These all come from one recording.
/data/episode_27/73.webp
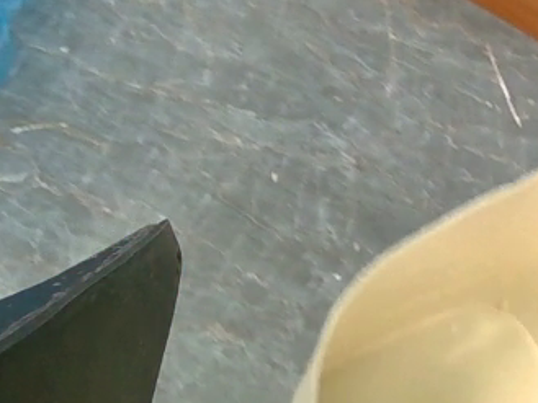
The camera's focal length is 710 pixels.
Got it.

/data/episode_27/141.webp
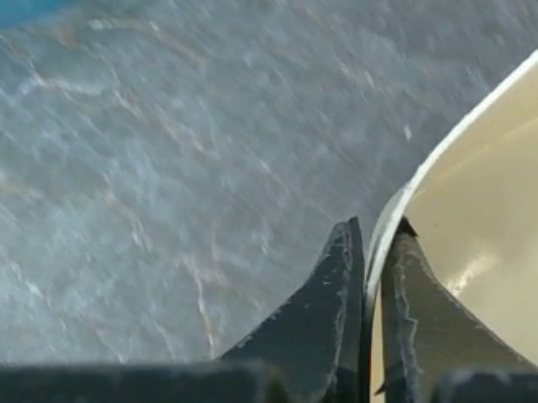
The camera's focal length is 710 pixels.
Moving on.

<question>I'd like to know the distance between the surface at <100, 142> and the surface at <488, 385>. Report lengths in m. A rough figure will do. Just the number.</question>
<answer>0.35</answer>
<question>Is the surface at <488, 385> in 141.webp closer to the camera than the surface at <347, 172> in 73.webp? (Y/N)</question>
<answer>Y</answer>
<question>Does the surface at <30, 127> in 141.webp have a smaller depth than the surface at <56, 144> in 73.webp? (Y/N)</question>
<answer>Y</answer>
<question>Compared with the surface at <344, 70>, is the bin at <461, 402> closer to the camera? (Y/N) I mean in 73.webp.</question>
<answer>Y</answer>
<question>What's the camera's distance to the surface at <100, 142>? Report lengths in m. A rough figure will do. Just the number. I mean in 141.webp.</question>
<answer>0.37</answer>
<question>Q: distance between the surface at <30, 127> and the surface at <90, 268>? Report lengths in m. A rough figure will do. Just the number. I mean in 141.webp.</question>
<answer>0.08</answer>
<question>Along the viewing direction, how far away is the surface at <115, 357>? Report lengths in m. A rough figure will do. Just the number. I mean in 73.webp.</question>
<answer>0.12</answer>
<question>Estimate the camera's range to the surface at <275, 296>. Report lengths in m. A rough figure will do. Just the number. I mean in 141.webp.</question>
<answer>0.37</answer>
